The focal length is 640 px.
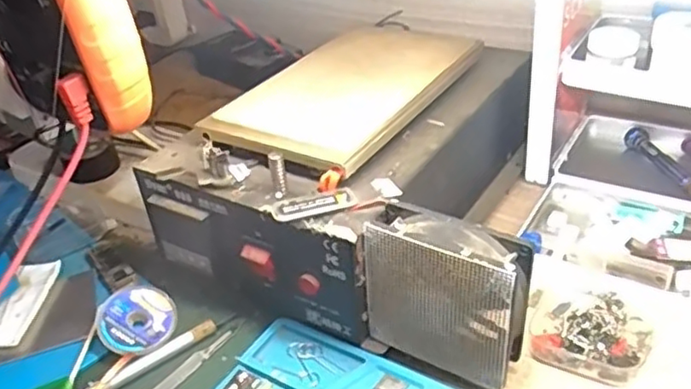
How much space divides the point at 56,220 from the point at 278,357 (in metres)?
0.243

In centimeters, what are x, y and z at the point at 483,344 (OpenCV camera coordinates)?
(7.1, 7.7, 32.7)

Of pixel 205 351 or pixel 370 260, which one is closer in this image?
pixel 370 260

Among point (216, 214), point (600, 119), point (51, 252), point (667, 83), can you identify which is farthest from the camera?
point (600, 119)

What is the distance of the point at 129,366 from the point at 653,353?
29.9cm

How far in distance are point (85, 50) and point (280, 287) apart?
6.67 inches

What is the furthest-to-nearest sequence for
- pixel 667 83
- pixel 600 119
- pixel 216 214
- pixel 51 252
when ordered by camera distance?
1. pixel 600 119
2. pixel 51 252
3. pixel 667 83
4. pixel 216 214

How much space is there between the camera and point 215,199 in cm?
37.0

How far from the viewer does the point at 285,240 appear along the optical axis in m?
0.354

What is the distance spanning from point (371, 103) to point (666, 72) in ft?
0.641

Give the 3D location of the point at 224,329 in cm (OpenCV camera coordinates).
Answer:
(-7.5, 8.4, 39.9)

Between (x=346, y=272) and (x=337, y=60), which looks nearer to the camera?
(x=346, y=272)

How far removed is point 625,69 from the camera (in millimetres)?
425

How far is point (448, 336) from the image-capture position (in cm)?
33.2

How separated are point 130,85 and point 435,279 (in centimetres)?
18.4

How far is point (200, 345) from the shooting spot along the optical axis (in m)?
0.389

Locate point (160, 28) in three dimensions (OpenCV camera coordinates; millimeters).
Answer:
(-221, -198, 763)

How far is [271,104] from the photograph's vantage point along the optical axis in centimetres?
43.6

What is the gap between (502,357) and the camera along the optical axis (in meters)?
0.323

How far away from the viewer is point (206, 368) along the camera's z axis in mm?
375

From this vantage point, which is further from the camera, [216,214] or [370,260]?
[216,214]

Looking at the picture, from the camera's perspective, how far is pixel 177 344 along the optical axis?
0.388 metres

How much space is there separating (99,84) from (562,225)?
311mm
